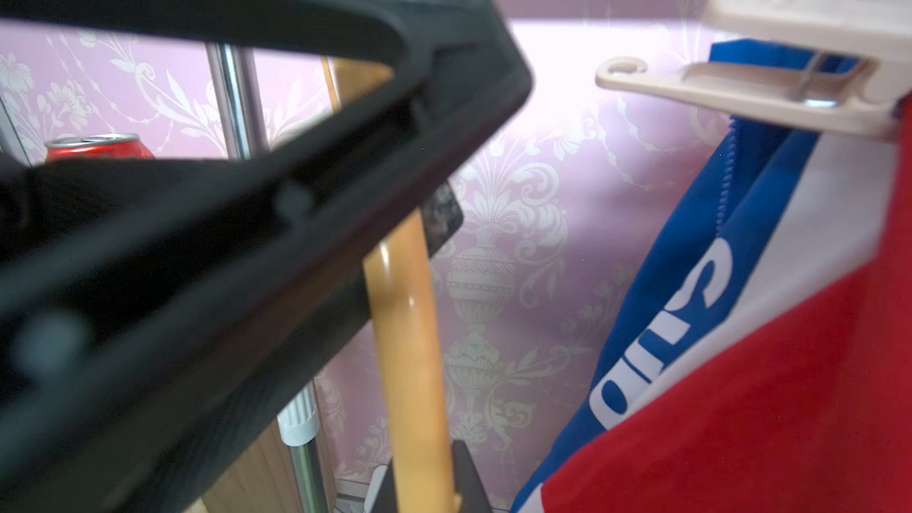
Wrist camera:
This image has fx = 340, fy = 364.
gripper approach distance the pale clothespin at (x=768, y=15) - 3.0 cm
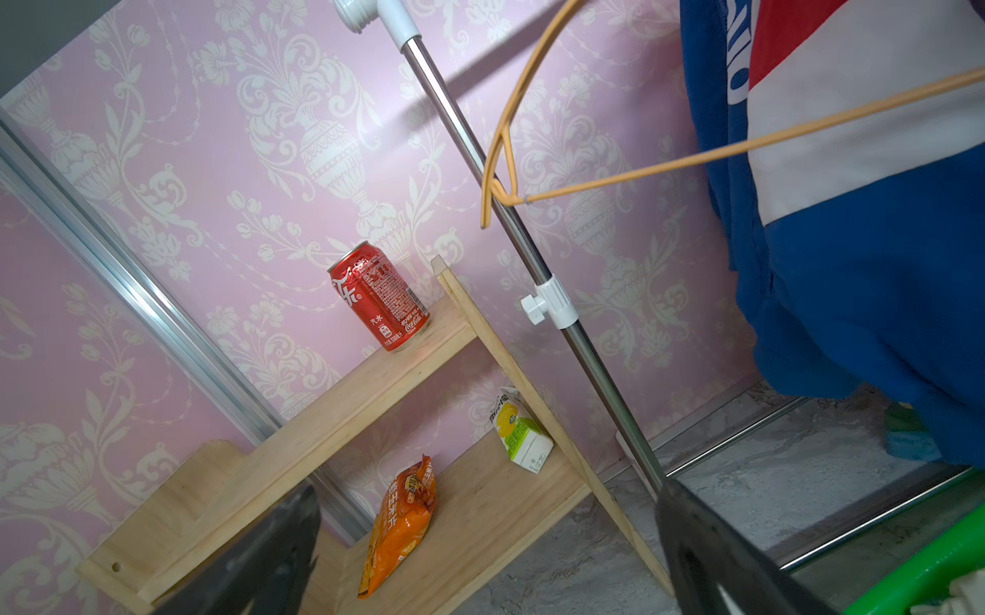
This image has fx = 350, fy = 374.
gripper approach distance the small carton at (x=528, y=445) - 23.9 cm
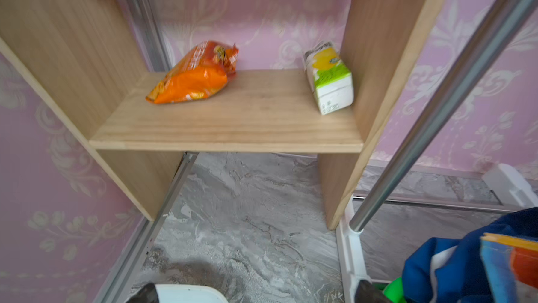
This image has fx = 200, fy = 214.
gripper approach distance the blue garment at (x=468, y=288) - 8.3 cm
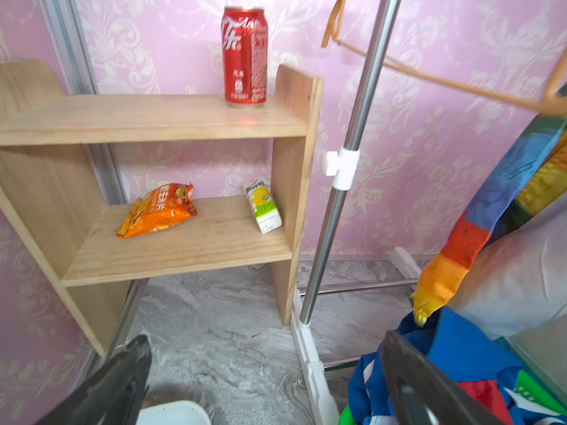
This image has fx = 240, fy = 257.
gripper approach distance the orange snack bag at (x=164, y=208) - 32.8 cm
